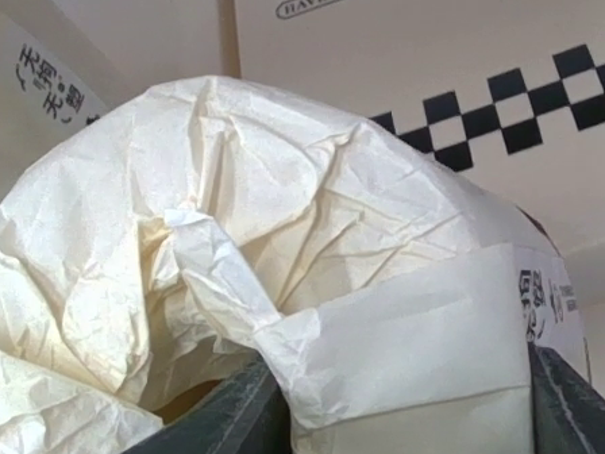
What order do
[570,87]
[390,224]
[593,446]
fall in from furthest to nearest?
[570,87]
[390,224]
[593,446]

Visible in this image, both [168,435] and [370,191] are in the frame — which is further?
[370,191]

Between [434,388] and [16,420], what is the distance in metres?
0.073

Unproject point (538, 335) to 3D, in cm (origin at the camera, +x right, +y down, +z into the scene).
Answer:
(3.6, 1.6, 12.8)

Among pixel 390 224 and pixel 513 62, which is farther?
pixel 513 62

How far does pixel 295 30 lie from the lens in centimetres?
36.2

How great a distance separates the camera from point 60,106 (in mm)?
279

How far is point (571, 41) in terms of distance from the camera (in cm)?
30.2

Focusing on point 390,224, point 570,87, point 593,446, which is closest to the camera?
point 593,446

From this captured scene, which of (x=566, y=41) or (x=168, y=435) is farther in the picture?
(x=566, y=41)

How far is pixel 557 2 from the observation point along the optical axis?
31.4 centimetres

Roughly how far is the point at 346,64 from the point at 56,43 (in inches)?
4.33

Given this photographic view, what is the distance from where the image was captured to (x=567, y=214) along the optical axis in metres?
0.265

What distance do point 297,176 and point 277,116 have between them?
11mm

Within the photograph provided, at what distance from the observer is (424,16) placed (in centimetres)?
33.7

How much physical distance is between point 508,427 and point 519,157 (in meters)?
0.182

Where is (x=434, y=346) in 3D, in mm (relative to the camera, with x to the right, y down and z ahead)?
(18, 16, 118)

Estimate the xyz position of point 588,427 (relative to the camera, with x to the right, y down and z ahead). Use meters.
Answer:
(0.033, 0.023, 0.097)

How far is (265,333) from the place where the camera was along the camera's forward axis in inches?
4.78

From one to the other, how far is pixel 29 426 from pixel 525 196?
0.179 m

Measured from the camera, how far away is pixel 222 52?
37.5 centimetres

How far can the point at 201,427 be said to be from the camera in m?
0.104

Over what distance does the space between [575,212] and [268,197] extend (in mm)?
154
